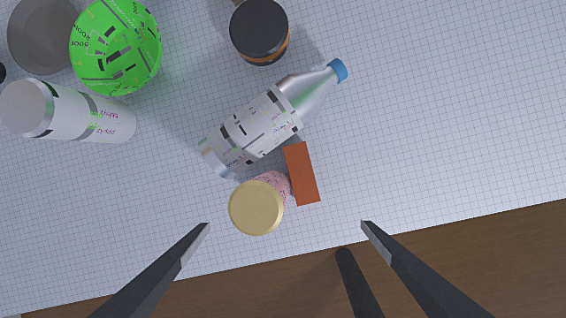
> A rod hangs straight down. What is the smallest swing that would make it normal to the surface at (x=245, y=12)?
0°
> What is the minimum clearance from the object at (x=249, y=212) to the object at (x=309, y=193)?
0.005 metres
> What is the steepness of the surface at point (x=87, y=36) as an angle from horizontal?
55°
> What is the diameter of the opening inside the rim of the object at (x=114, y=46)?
0.139 metres
